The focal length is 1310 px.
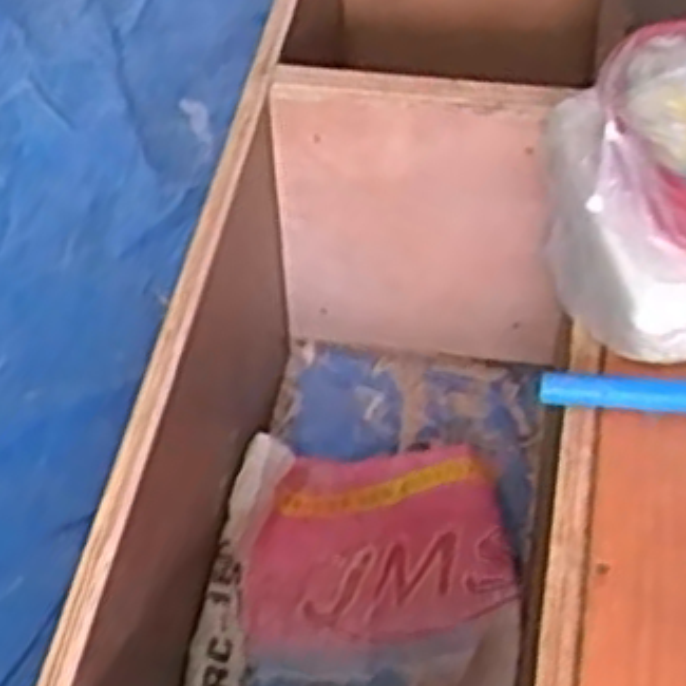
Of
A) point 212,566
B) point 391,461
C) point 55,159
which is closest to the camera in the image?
point 212,566

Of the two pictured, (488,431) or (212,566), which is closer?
(212,566)

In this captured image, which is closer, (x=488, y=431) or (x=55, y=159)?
(x=488, y=431)

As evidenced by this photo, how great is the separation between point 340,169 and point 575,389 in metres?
0.332

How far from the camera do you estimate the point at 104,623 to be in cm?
80.1

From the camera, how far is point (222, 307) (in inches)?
48.39

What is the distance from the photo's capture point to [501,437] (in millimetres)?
1252

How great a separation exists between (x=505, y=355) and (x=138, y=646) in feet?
1.515

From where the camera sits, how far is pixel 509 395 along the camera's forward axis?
1228mm

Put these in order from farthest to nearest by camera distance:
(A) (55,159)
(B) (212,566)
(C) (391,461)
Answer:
(A) (55,159) > (C) (391,461) > (B) (212,566)

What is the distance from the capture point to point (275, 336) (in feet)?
4.007

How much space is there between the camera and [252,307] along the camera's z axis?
1211 millimetres

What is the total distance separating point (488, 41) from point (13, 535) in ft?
2.041

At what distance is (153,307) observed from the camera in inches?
51.07

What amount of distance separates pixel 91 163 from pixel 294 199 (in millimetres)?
400

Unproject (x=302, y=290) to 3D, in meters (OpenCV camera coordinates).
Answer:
(-0.036, -0.046, 1.162)

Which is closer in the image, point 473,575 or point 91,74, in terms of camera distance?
point 473,575

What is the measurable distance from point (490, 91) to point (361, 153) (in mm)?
107

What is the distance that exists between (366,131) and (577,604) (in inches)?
17.06

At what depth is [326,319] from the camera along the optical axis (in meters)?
1.182

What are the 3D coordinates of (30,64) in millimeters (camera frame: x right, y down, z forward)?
(-359, -319, 1516)

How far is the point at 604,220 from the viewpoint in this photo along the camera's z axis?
0.813 metres

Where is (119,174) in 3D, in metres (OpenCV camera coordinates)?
(-0.236, -0.177, 1.384)
